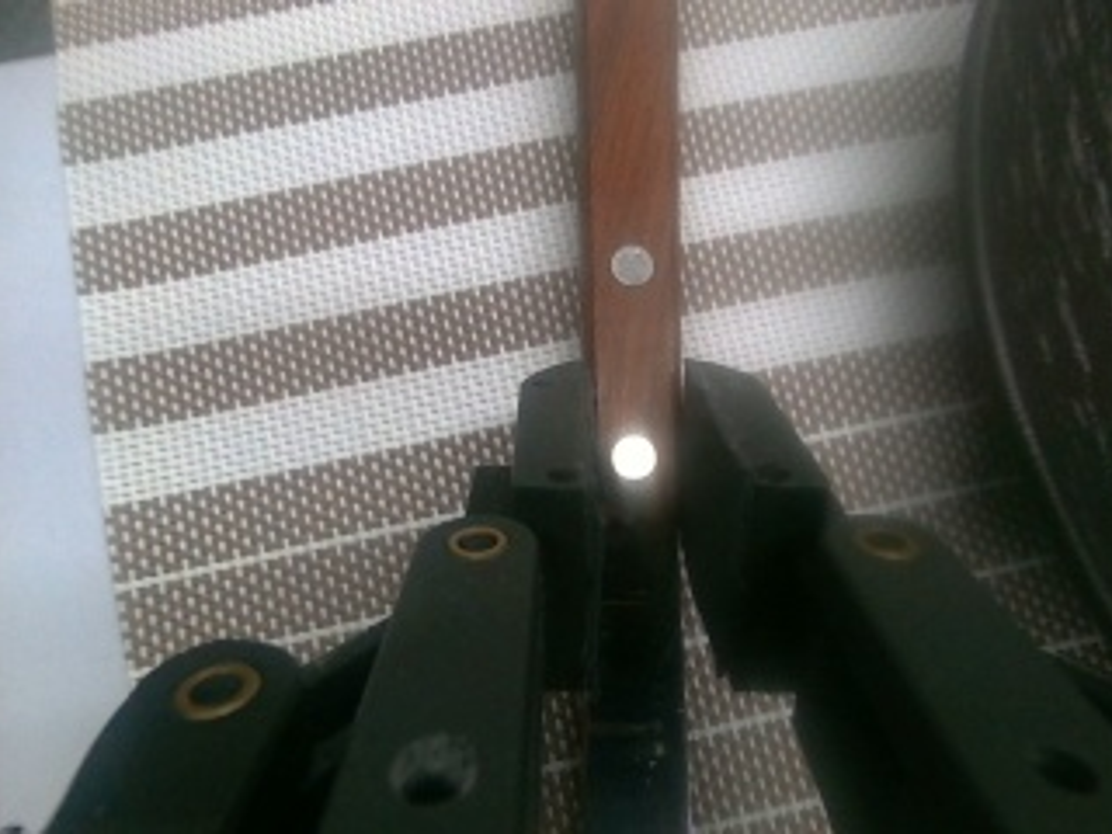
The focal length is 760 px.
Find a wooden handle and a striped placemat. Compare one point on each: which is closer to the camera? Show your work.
Wooden handle: at (627, 57), depth ≈ 9.9 cm
Striped placemat: at (321, 147), depth ≈ 12.4 cm
Depths: 9.9 < 12.4
Answer: wooden handle
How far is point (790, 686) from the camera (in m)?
0.08
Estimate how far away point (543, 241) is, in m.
0.12
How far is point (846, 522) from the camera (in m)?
0.08
